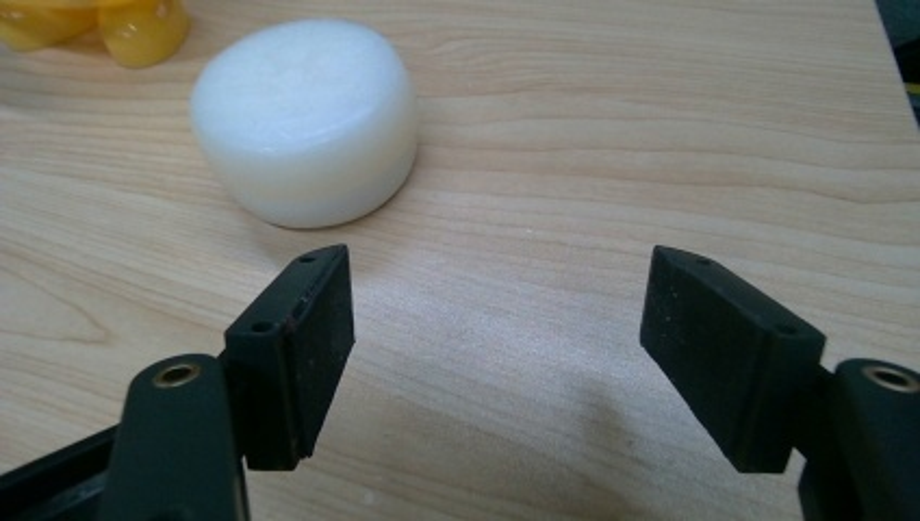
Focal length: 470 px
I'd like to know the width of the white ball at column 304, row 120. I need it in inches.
around 2.4 in

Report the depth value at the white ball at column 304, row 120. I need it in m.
around 0.124 m

